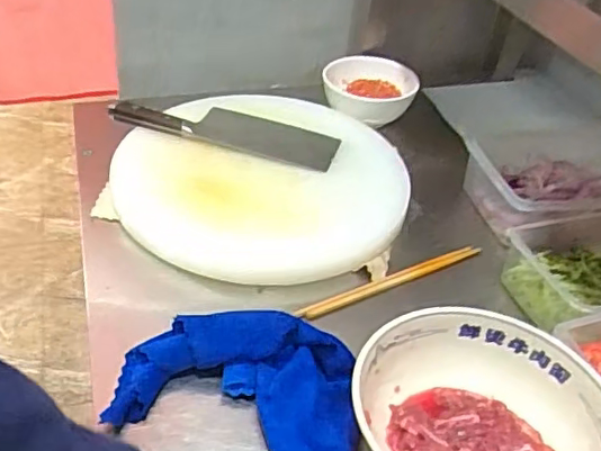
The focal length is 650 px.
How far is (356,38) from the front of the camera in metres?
1.059

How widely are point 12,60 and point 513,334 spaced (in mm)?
945

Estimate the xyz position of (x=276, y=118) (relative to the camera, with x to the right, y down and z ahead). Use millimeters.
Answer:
(-36, -151, 930)

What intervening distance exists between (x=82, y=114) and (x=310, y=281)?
43.9cm

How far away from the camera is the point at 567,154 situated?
0.884 metres

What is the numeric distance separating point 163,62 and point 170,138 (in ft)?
0.670

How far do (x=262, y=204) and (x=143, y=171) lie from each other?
0.548 feet

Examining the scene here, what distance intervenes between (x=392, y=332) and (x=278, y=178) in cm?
33.5

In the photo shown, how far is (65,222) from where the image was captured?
201.8 centimetres

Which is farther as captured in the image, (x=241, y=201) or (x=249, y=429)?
(x=241, y=201)

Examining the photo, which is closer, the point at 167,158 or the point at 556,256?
the point at 556,256

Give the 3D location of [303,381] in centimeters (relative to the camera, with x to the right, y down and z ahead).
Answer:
(0.2, 13.8, 57.8)

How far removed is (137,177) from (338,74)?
36.3cm

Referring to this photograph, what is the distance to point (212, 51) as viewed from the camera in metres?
1.038

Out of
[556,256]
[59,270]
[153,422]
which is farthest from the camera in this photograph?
[59,270]

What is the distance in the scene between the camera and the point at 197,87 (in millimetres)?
1057

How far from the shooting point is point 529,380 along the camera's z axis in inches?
23.02

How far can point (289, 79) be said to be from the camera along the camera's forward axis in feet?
3.582

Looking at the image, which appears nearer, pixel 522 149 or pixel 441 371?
pixel 441 371

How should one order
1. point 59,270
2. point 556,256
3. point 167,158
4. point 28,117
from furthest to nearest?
1. point 28,117
2. point 59,270
3. point 167,158
4. point 556,256

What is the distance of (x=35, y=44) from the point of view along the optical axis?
1.108m

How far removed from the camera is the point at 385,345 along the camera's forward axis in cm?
56.9

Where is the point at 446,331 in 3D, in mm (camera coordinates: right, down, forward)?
(130, 96, 606)
